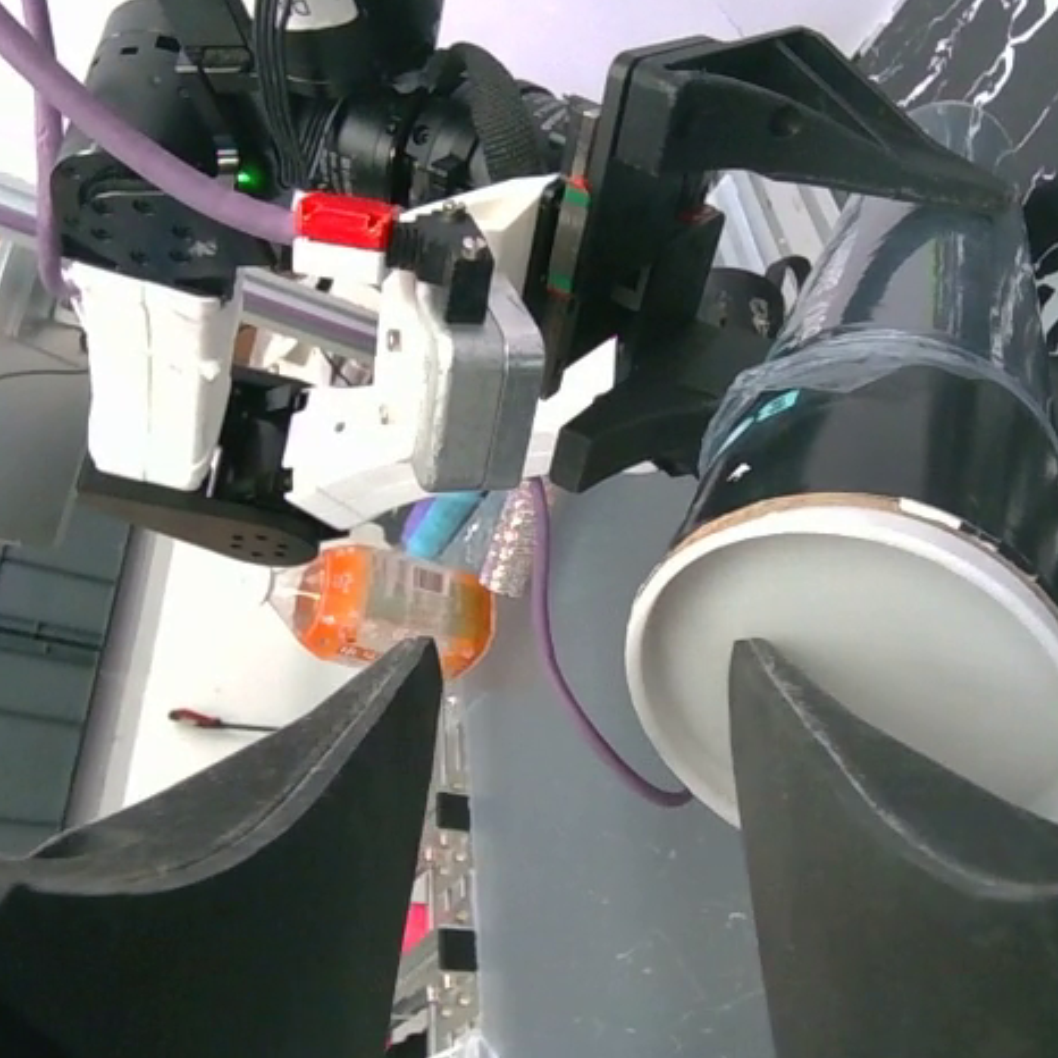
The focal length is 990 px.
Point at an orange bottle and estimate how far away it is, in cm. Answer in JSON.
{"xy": [368, 600], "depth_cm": 77.4}
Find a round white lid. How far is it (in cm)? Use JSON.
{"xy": [922, 632], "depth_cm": 12.9}
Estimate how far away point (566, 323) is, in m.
0.27
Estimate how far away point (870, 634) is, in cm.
13.3
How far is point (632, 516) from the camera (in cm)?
68.9
